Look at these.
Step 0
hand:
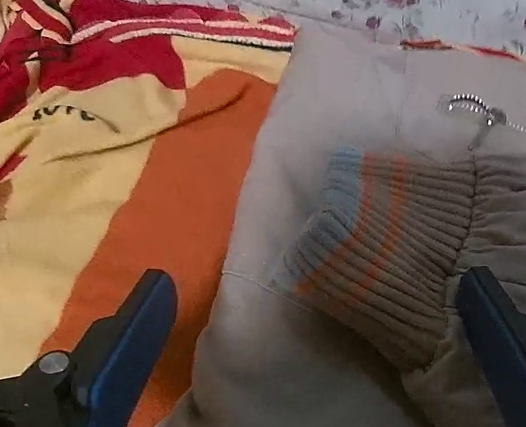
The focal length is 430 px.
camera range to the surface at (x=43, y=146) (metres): 0.20
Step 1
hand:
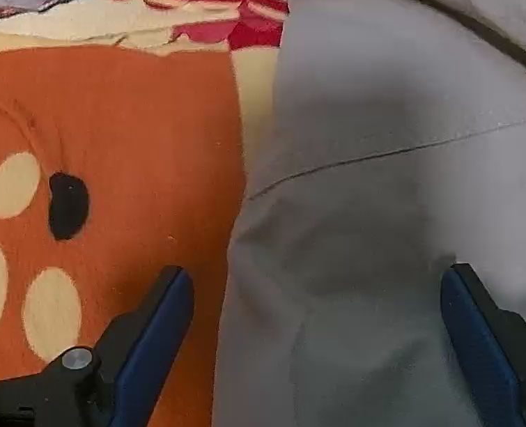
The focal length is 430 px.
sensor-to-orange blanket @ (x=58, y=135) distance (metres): 0.20
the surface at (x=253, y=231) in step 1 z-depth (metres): 0.13
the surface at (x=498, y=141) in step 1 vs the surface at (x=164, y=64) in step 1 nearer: surface at (x=498, y=141) in step 1
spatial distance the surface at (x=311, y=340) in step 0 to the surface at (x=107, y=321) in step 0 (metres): 0.06
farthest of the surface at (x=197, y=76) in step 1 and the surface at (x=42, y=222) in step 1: surface at (x=197, y=76) in step 1
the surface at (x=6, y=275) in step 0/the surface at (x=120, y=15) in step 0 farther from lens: surface at (x=120, y=15) in step 0
